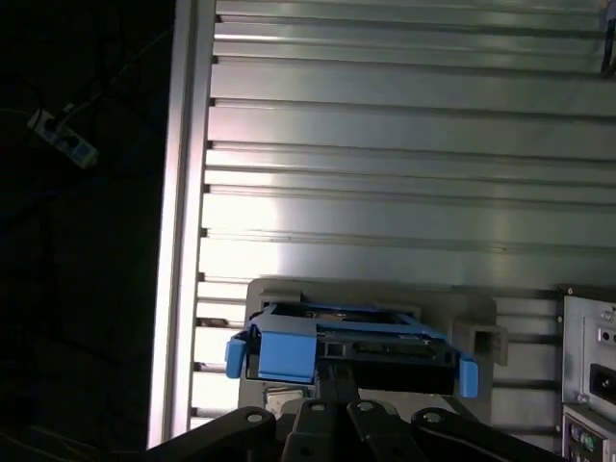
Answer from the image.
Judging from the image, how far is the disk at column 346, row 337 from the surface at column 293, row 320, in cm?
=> 3.7 cm
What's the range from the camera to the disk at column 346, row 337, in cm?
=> 19.1 cm
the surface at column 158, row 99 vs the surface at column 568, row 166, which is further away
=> The surface at column 158, row 99
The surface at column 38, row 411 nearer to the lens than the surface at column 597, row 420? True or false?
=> False
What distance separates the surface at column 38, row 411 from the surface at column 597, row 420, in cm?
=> 139.4 cm
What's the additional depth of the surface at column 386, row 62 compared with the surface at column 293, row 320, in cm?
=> 13.2 cm
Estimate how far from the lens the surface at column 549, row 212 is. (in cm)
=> 33.9 cm
